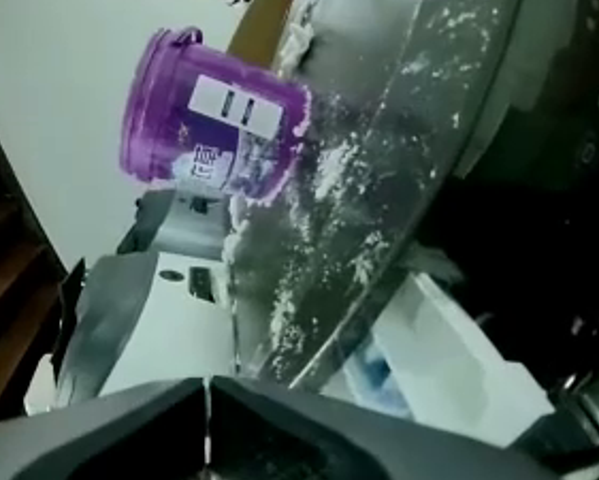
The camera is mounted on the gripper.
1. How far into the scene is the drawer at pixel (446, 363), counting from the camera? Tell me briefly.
The camera is separated from the drawer at pixel (446, 363) by 16.1 centimetres.
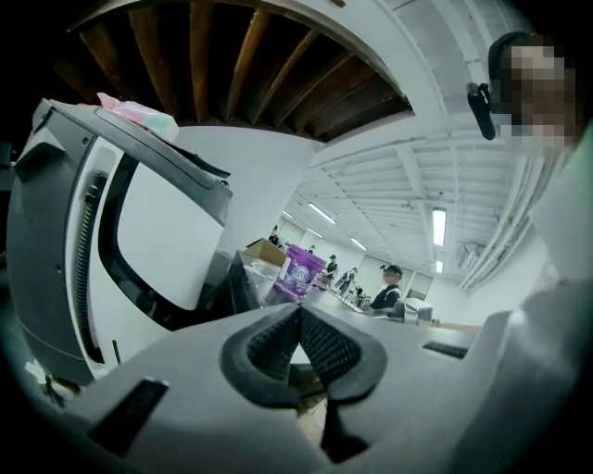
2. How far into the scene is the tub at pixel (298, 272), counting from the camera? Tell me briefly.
The camera is separated from the tub at pixel (298, 272) by 48.5 centimetres.
